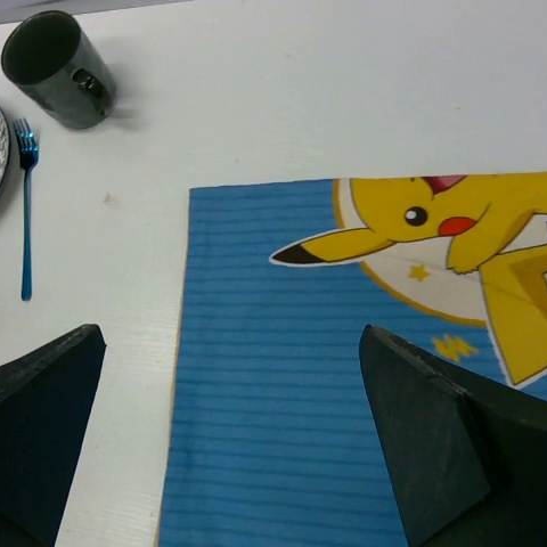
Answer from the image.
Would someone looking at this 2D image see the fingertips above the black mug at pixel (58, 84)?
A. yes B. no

B.

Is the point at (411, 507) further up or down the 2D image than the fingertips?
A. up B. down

B.

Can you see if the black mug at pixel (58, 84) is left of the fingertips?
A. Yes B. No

A.

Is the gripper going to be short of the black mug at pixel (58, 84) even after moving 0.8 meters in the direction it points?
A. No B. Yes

A.

